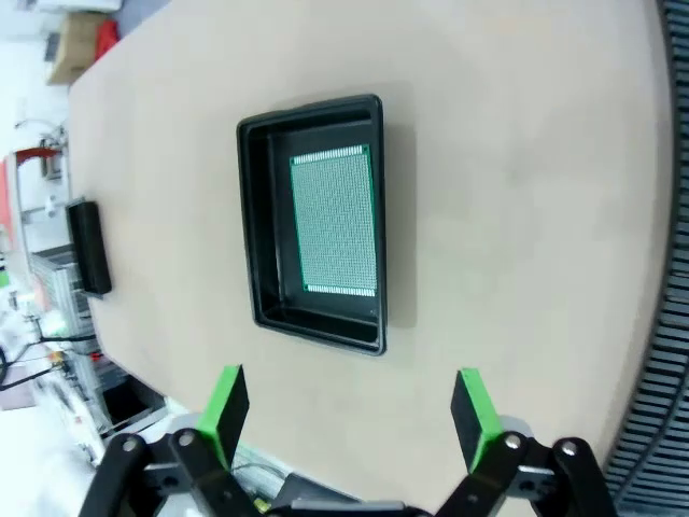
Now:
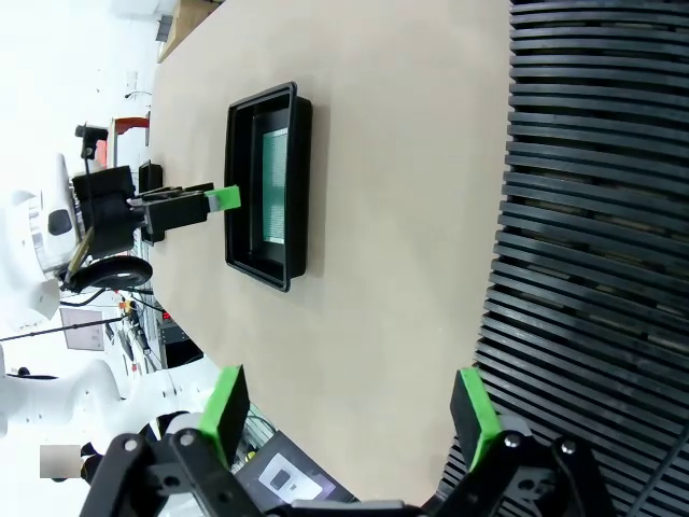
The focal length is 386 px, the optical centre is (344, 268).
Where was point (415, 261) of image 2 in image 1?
[552, 299]
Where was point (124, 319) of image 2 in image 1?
[53, 370]
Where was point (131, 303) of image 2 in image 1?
[60, 353]
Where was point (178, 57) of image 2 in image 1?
[108, 71]
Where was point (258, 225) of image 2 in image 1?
[293, 270]
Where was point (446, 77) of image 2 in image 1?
[582, 107]
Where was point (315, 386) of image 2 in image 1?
[404, 439]
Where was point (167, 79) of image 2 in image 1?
[93, 96]
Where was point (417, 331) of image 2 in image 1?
[554, 366]
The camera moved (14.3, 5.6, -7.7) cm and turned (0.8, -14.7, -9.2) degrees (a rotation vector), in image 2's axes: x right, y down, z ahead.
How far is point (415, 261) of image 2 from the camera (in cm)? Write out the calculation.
In image 1: (552, 299)
Lens distortion: too large to triangulate
Depth ≈ 27.2 cm
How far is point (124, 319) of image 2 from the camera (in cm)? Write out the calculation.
In image 1: (53, 370)
Lens distortion: too large to triangulate
Depth ≈ 208.5 cm
